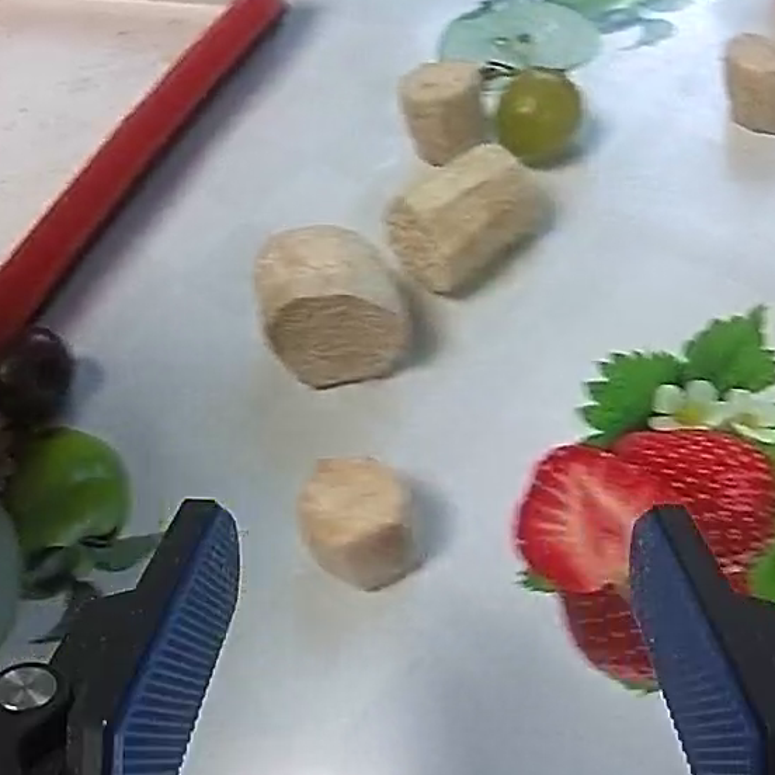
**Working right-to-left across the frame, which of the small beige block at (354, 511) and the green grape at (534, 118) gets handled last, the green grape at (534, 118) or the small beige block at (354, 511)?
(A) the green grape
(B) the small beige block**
(B) the small beige block

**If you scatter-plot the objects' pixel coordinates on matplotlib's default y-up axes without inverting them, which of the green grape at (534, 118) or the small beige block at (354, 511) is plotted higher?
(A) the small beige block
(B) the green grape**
(A) the small beige block

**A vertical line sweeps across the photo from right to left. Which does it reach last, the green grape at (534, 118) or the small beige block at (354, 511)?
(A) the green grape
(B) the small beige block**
(B) the small beige block

